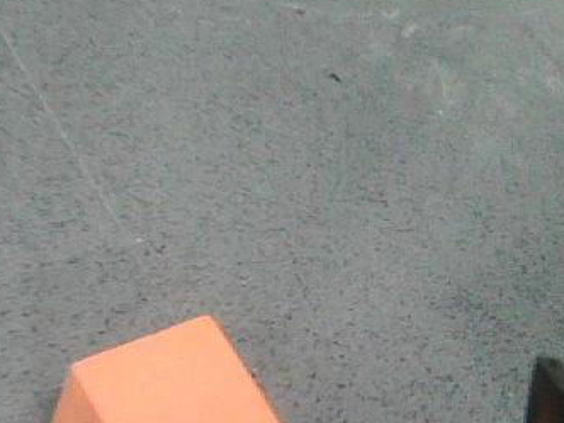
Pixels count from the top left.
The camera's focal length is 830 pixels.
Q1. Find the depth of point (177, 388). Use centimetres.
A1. That's 28.4cm.

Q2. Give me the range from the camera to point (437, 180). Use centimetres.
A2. Roughly 52.6cm from the viewpoint.

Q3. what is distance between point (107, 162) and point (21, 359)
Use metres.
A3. Close to 0.132m.

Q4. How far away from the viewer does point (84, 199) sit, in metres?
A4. Approximately 0.410m.

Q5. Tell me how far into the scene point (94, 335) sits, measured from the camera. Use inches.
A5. Somewhere near 14.1in.

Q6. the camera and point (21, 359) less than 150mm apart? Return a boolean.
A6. false

